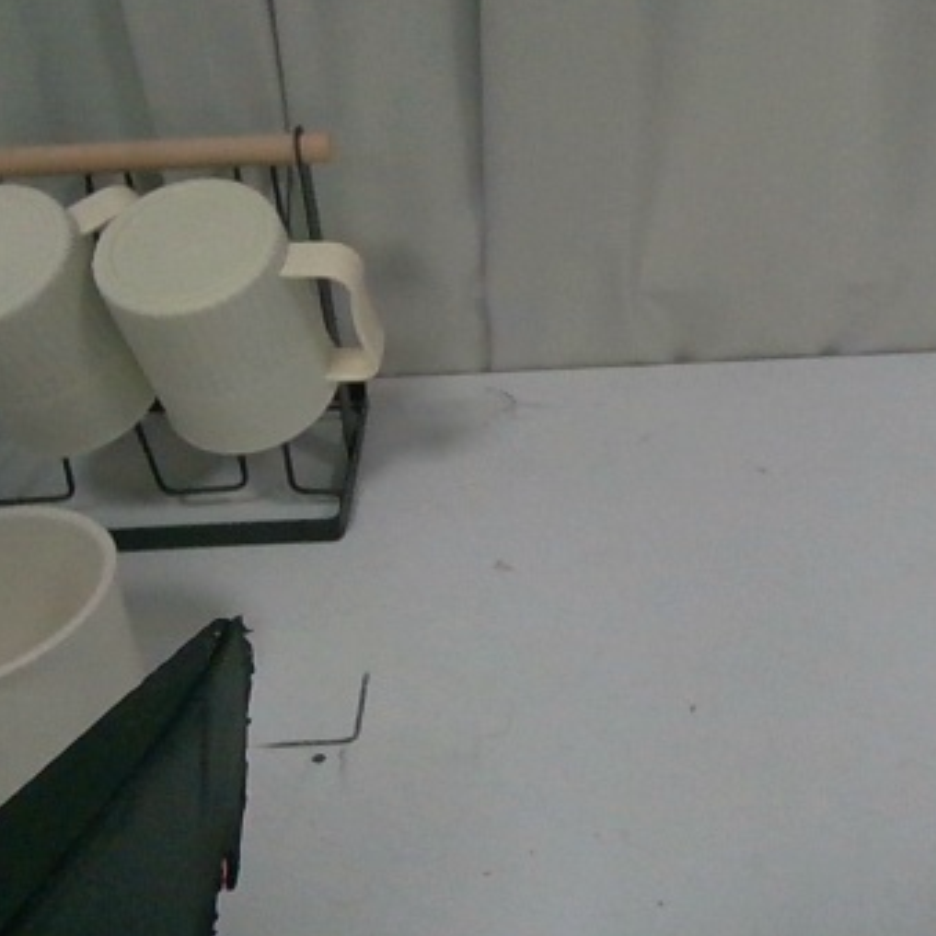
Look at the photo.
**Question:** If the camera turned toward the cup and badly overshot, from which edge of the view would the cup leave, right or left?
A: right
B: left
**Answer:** A

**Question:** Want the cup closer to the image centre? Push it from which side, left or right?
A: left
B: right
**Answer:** A

